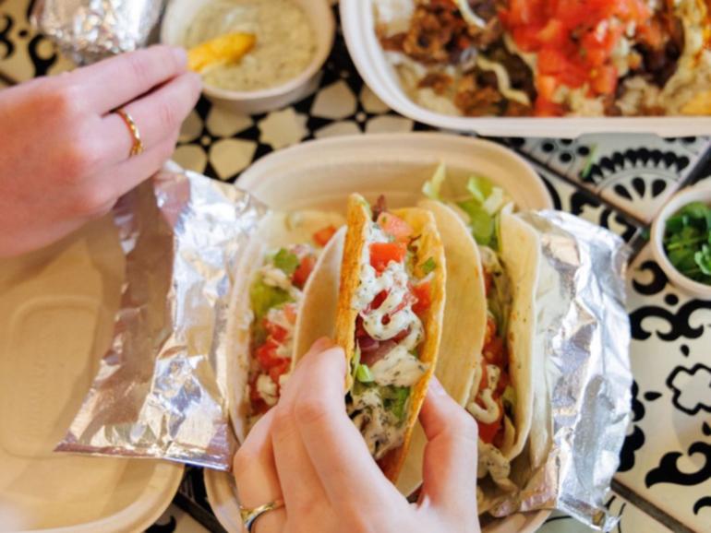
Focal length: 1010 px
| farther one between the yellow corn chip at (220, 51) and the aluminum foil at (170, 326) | The yellow corn chip. |
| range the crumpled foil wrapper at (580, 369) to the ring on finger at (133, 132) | 22 cm. |
